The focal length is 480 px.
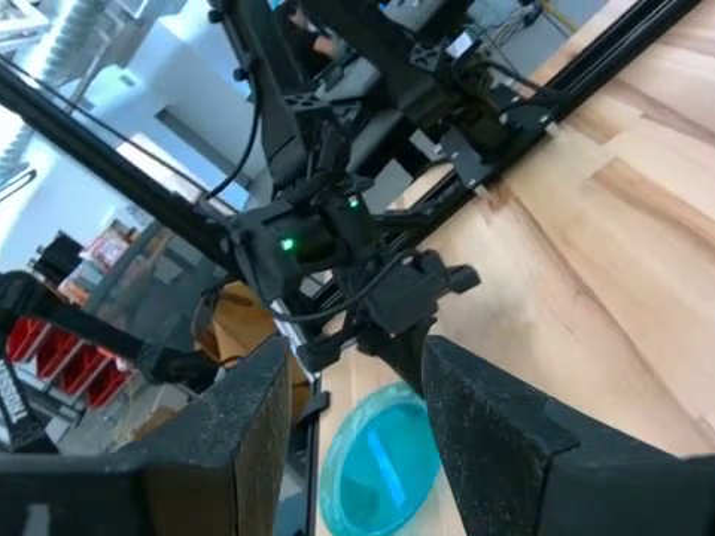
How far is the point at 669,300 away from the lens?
350 millimetres

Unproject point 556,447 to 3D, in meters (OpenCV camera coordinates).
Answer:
(0.025, 0.023, 0.063)

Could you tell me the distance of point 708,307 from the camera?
327 mm

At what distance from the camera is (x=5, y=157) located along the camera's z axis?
3.906 m

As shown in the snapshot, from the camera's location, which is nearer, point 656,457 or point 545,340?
point 656,457

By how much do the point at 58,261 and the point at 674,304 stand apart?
444.8cm

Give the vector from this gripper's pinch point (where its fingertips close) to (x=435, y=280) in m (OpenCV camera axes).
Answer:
(0.062, -0.009, 0.292)

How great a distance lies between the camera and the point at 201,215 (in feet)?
2.111

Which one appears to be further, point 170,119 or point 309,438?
point 170,119

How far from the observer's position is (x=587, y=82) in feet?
1.911

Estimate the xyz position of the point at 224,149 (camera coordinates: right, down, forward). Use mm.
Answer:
(-1359, -1199, 4804)

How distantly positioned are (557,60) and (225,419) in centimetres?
76.7

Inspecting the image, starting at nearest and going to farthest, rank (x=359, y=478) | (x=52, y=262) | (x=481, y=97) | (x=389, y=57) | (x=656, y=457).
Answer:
(x=656, y=457) → (x=359, y=478) → (x=389, y=57) → (x=481, y=97) → (x=52, y=262)

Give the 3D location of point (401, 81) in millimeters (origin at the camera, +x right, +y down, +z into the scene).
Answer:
(48, -212, 555)

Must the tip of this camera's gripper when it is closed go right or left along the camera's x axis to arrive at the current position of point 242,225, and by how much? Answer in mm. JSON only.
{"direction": "left", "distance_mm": 96}

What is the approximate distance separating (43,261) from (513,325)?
171.30 inches

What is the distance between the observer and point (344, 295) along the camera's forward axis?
42.9 centimetres

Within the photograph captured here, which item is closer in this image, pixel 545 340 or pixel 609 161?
pixel 545 340

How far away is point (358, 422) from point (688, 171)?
37.4cm

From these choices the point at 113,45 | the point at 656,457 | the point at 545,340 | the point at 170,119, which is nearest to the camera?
the point at 656,457

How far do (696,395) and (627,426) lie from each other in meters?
0.042

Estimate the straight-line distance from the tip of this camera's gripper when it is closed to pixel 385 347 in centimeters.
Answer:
33.1

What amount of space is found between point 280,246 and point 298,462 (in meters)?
0.308

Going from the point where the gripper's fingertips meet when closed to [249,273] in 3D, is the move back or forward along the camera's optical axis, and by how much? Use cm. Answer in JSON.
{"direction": "forward", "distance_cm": 28.4}

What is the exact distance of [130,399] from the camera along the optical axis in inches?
187.16

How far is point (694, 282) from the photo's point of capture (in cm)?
34.5

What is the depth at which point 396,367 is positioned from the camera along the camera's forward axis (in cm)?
44.6
